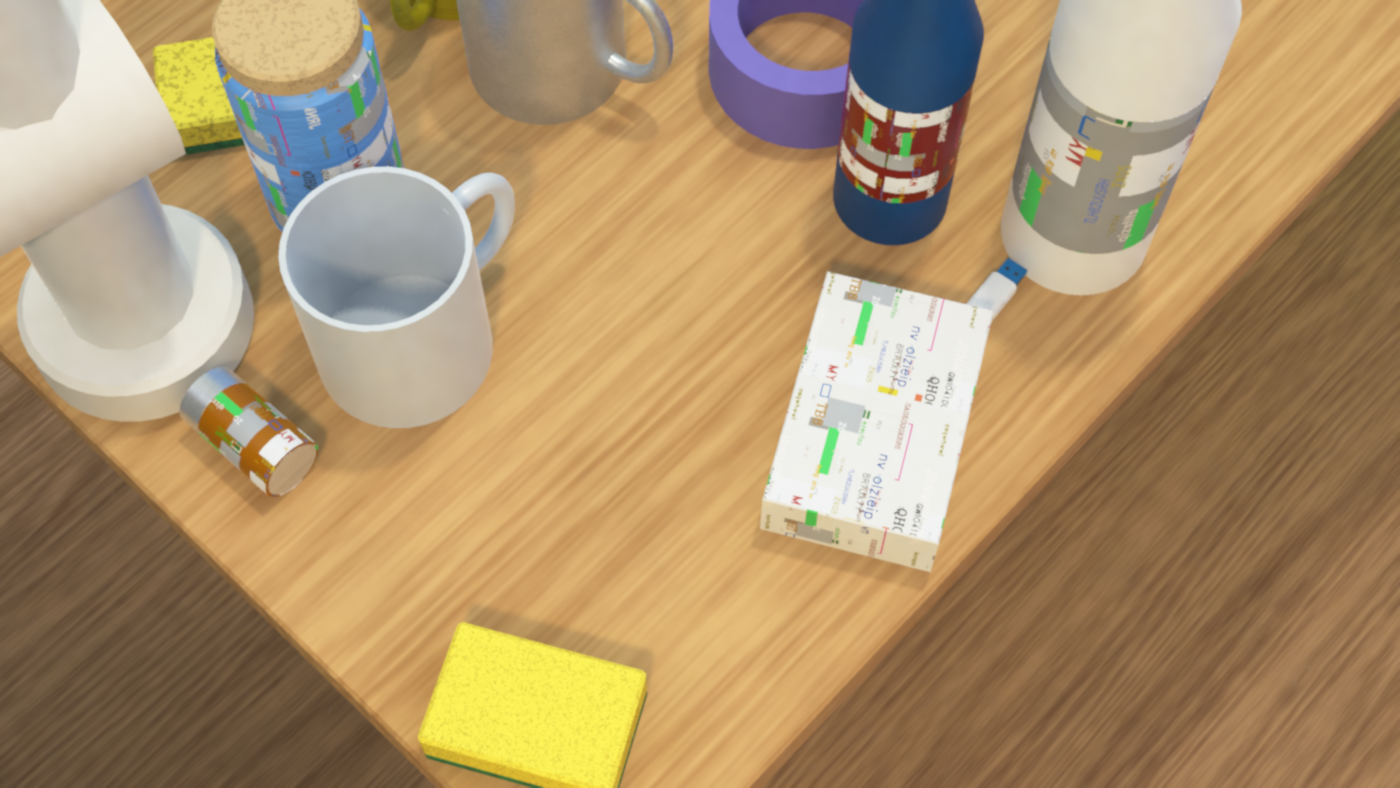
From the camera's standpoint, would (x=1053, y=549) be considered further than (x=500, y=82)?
Yes

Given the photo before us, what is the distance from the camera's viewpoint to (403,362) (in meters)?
0.862

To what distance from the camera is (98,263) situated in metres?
0.833

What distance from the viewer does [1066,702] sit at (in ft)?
6.033

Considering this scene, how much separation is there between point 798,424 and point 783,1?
0.269 meters

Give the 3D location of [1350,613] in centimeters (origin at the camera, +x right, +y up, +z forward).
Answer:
(65.0, -21.9, 188.2)

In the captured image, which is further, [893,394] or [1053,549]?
[1053,549]

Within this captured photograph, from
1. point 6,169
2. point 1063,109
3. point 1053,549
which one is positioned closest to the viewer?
point 6,169

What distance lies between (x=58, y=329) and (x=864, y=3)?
1.354 ft

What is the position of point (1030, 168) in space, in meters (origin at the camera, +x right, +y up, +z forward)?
(0.158, 0.108, 0.898)

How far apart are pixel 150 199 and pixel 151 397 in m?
0.106

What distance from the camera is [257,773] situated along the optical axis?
1804 millimetres

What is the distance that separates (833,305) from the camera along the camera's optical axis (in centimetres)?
91.1

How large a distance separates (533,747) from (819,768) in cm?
102.9

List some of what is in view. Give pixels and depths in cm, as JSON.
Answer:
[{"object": "battery", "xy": [248, 431], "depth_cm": 88.2}, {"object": "USB stick", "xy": [999, 287], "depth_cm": 94.5}]

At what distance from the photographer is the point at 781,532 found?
891 mm

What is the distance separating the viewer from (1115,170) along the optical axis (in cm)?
85.5

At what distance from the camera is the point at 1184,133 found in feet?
2.763
